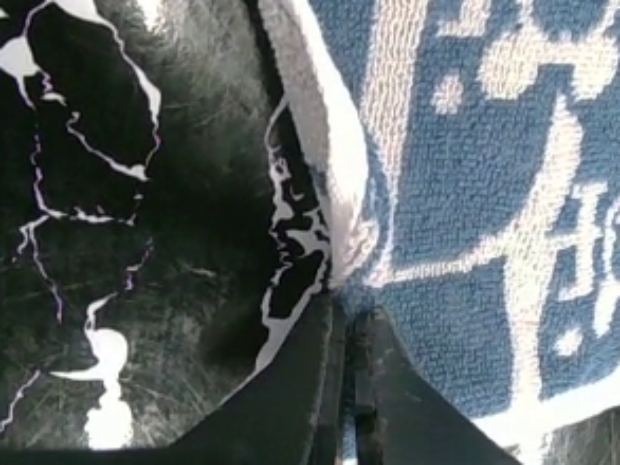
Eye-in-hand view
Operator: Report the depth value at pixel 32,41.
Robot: It's about 0.122 meters away.
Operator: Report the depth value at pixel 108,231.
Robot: It's about 0.139 meters away.
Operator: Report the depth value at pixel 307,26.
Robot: It's about 0.128 meters away.
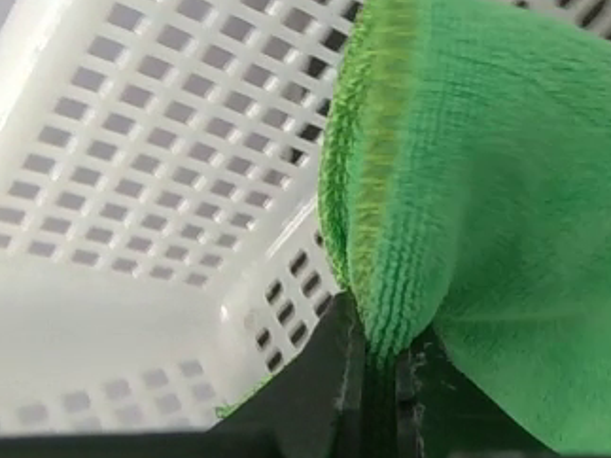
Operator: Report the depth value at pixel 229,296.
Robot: It's about 0.277 meters away.
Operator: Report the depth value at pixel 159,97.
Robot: It's about 0.225 meters away.
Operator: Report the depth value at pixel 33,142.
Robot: It's about 0.221 meters away.
